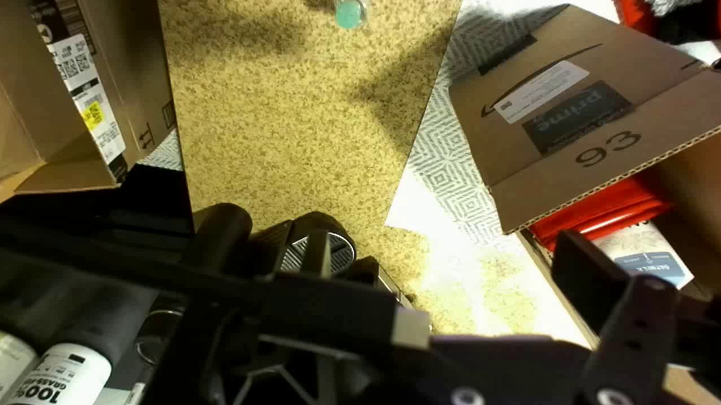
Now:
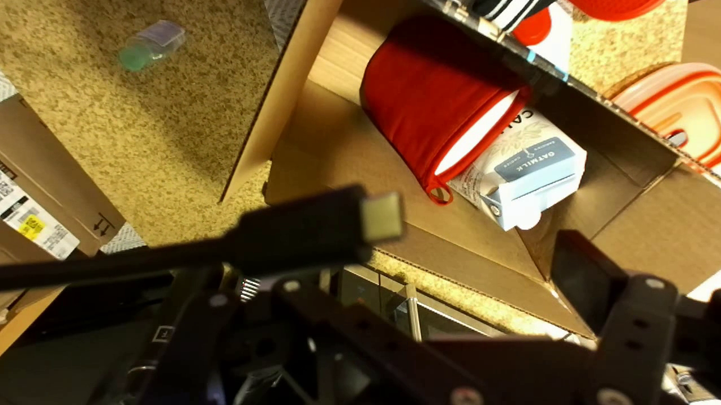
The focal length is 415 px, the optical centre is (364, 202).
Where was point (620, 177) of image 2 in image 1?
hidden
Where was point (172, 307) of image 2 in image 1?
[205, 255]
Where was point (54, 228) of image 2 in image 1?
[110, 124]
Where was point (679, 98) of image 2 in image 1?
out of view
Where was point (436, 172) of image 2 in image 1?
hidden
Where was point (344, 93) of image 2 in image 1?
hidden
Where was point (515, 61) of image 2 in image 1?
hidden
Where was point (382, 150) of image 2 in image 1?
hidden
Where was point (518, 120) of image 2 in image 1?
[637, 224]
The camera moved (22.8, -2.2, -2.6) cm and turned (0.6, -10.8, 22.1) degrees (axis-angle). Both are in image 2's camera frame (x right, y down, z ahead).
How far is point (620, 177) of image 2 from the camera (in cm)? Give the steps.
In image 1: hidden, so can't triangulate
Depth by eye ≈ 40.7 cm
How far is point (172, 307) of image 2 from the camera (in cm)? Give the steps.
In image 1: (205, 255)
Lens distortion: small
With the camera's turn undone = (205, 255) rotated by (-0.6, 10.8, -22.1) degrees = (318, 296)
Parallax in x = 318 - 172 = 146 px
Pixels from centre = 318 - 364 = -46 px
Depth = (focal length · move right - pixels from centre · move ahead) / parallax = (415 · 22.8 - (-46) · (-2.6)) / 146 = (9462 - 119.6) / 146 = 9342.4 / 146 = 64.0 cm
